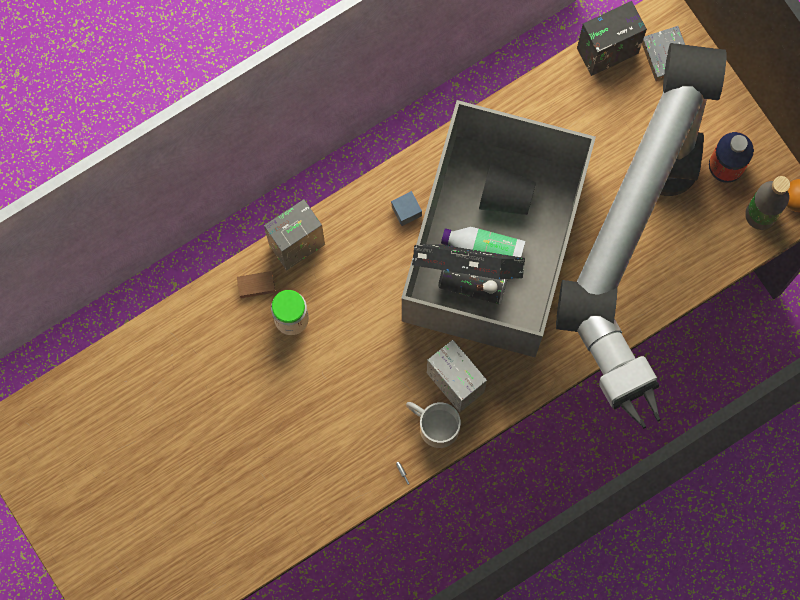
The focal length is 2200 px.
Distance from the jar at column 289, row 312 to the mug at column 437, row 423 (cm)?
35 centimeters.
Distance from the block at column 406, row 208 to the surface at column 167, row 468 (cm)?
66 centimeters.
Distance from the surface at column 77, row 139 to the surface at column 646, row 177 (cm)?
162 centimeters.
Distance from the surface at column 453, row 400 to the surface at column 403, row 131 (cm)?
110 centimeters.
